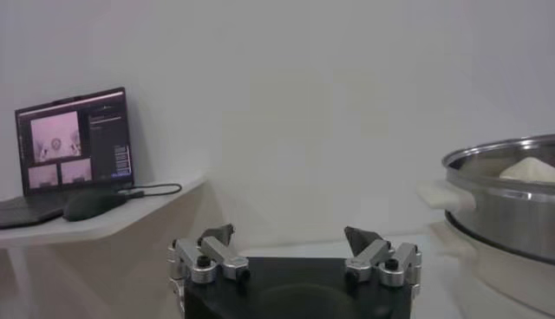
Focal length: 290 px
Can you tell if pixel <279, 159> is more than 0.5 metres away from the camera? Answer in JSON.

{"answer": true}

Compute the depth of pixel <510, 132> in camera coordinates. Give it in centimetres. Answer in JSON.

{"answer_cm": 59.4}

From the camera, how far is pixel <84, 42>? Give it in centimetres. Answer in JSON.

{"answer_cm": 77.0}

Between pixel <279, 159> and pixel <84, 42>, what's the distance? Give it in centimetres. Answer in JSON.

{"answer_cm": 62.4}

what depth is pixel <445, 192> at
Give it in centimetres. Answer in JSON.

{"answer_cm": 34.5}

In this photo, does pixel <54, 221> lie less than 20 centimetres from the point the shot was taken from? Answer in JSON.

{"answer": false}

